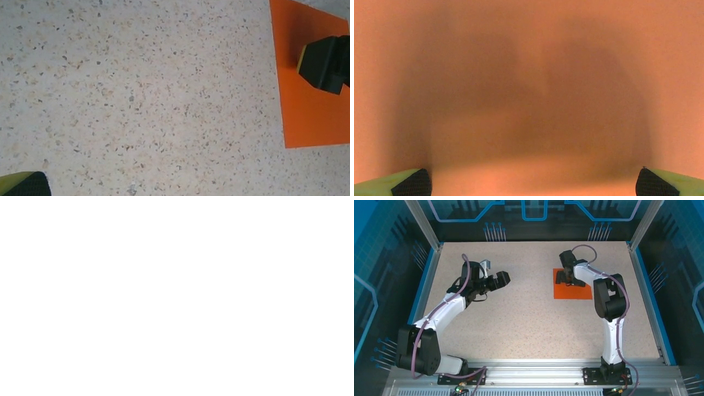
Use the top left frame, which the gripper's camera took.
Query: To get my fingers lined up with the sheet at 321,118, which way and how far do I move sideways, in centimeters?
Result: Maybe 15.7cm right.
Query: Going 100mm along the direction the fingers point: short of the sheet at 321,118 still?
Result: Yes.
